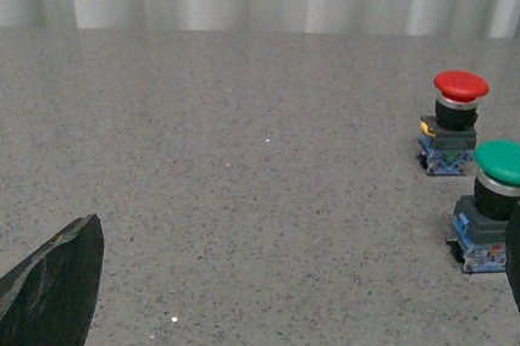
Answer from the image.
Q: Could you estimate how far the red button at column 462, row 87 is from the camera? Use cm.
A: 34.6
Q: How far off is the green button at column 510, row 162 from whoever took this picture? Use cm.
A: 26.5
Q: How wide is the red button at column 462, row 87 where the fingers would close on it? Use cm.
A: 3.6
